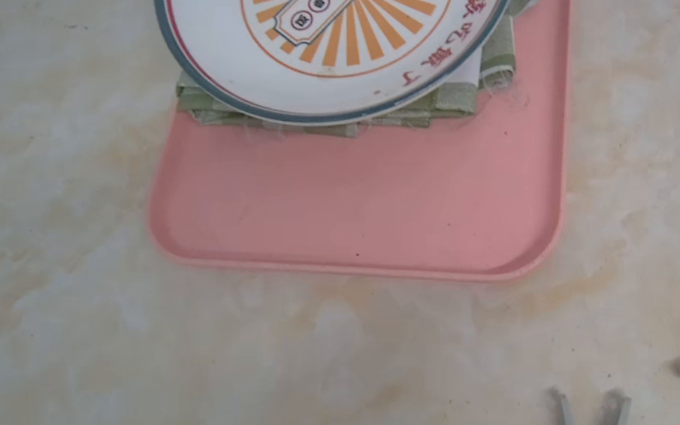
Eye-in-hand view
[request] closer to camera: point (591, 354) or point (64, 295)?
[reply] point (591, 354)
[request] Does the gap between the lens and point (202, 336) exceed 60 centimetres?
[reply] no
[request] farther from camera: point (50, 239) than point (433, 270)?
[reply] yes
